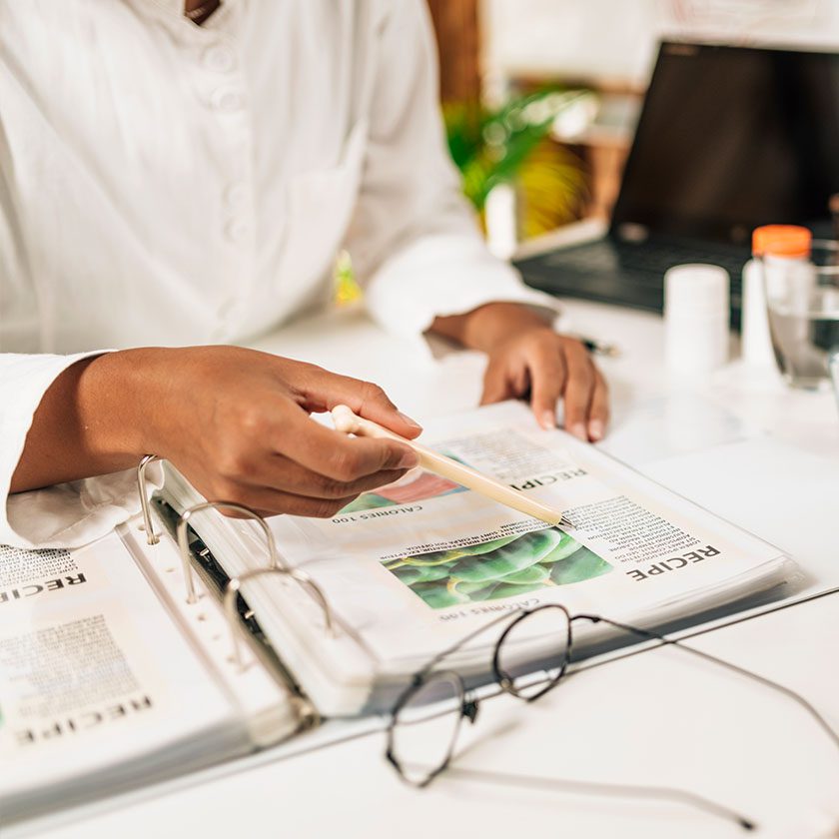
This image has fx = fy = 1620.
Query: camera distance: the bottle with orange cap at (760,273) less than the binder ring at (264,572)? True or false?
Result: False
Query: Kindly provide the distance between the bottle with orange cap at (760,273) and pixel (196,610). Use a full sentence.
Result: From the bottle with orange cap at (760,273) to pixel (196,610) it is 49.2 cm.
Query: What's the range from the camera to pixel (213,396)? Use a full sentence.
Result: In camera coordinates, pixel (213,396) has a depth of 76.1 cm.
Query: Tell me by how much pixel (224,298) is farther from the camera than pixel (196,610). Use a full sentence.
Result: Pixel (224,298) sits deeper in the scene than pixel (196,610), by 35.6 cm.
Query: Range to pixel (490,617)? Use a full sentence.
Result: Pixel (490,617) sits 74.7 cm from the camera.
